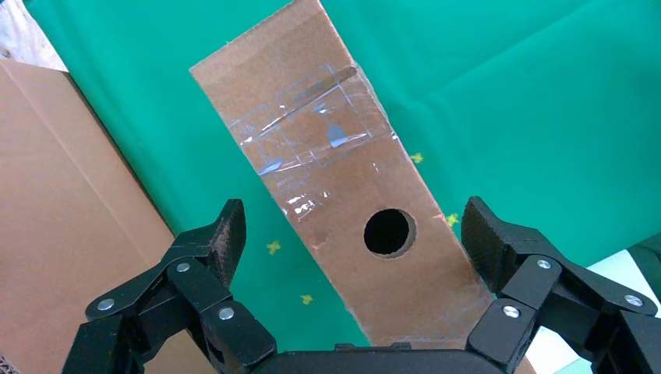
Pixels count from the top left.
- How far is the spot at pixel (433, 131) from where the picture was taken? (Unit: cm)
= 34.8
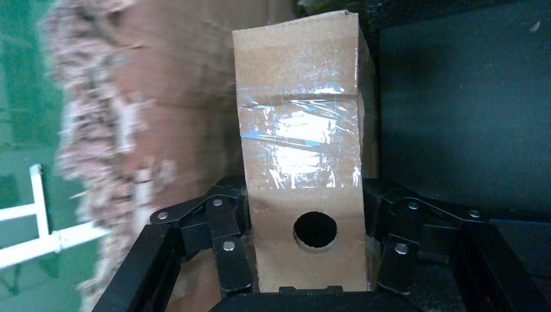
- How far is the spot at pixel (472, 186) from where the picture was taken? (Unit: cm)
= 26.7
